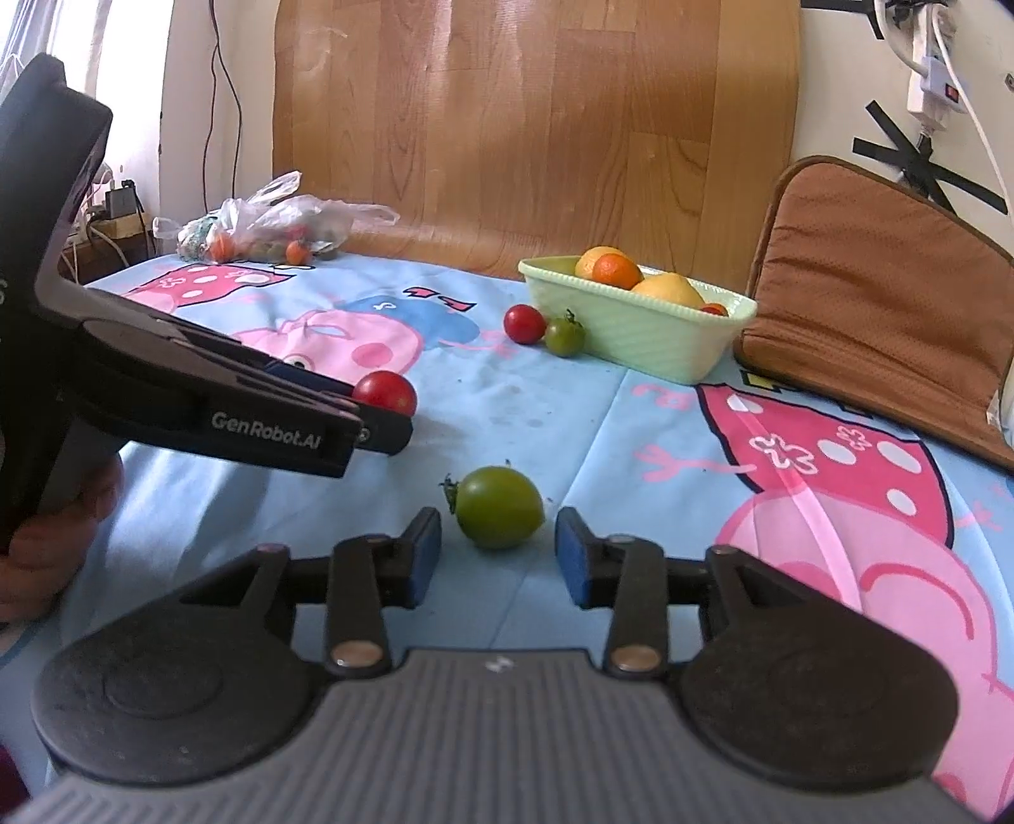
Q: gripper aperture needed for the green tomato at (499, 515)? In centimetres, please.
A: about 2.7 centimetres
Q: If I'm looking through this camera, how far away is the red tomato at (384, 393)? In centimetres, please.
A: about 20.7 centimetres
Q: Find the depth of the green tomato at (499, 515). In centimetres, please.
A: about 14.2 centimetres
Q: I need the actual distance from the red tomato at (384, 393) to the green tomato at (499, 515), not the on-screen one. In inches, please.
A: about 3.6 inches
